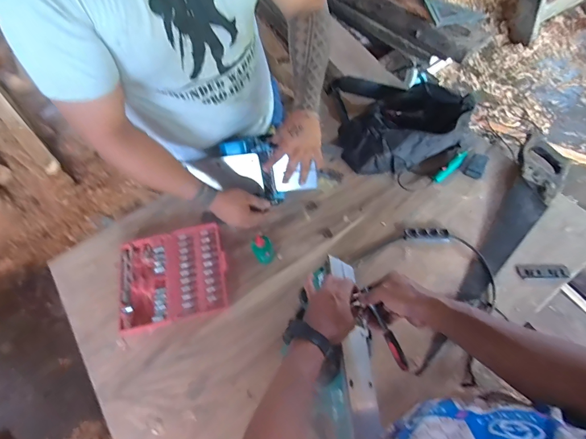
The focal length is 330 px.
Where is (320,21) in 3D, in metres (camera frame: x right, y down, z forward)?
(0.059, -0.431, 0.727)

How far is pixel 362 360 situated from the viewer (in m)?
0.65

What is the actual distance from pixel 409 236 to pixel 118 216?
162.2 cm

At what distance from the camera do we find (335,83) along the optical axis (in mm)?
1118

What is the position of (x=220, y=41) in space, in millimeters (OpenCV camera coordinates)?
(-143, -350, 659)

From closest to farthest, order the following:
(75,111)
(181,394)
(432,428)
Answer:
(432,428) → (75,111) → (181,394)

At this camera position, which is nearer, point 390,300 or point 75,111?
point 390,300

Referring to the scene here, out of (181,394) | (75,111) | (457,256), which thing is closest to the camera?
(75,111)

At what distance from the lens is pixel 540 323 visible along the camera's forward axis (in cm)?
122.7

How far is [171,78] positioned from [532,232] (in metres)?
0.90

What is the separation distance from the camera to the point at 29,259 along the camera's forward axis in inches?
69.82

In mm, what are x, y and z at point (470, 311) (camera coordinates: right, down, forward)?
(257, 134, 485)

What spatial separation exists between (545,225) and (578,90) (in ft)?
5.45

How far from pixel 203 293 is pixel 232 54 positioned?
541mm

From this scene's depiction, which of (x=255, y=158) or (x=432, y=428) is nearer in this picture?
(x=432, y=428)

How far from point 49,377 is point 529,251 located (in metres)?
1.91

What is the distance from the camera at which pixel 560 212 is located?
32.61 inches

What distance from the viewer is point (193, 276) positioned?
0.83 m

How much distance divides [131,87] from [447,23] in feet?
6.02

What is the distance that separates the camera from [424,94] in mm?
962

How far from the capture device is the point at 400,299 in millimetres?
531

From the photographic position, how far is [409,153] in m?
0.89

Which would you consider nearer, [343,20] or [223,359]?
[223,359]
